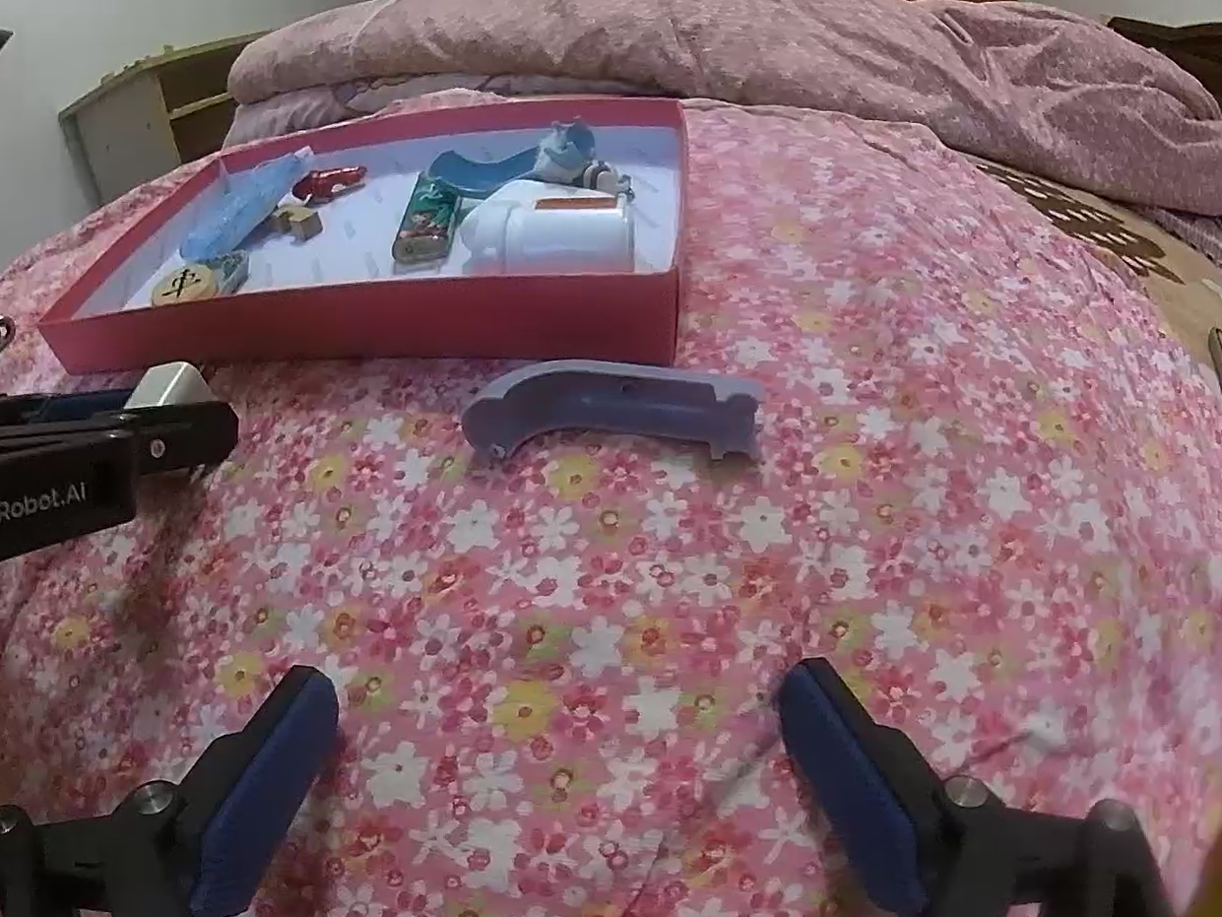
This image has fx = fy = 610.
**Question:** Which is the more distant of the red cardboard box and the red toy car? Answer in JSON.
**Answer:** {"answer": "red toy car"}

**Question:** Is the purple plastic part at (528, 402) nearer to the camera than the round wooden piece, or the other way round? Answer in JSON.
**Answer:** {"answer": "purple plastic part"}

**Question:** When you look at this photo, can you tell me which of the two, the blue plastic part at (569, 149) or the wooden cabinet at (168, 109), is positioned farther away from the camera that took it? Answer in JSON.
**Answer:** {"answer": "wooden cabinet"}

